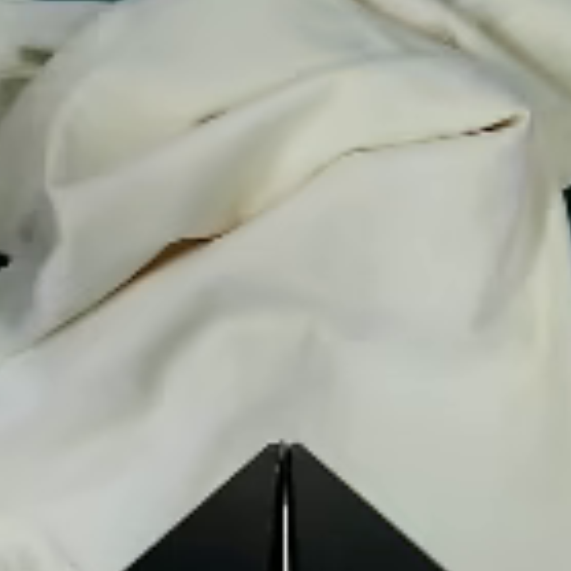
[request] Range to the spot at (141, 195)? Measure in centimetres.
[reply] The spot at (141, 195) sits about 35.3 centimetres away.
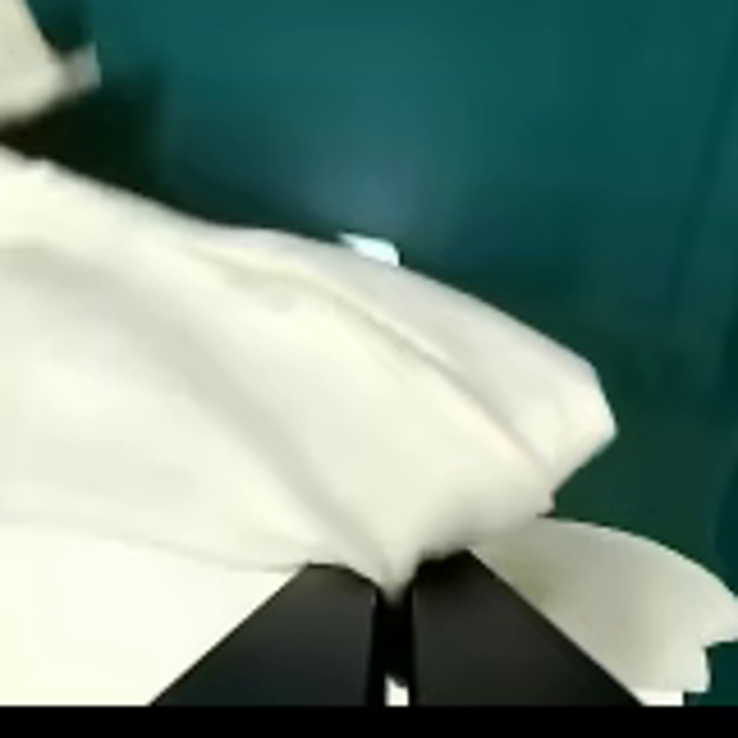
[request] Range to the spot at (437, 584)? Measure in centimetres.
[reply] The spot at (437, 584) sits about 13.4 centimetres away.
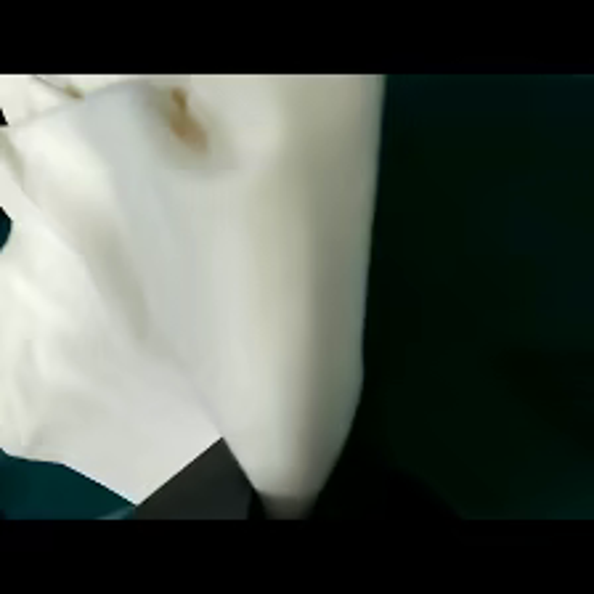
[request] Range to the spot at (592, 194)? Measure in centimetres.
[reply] The spot at (592, 194) sits about 15.9 centimetres away.
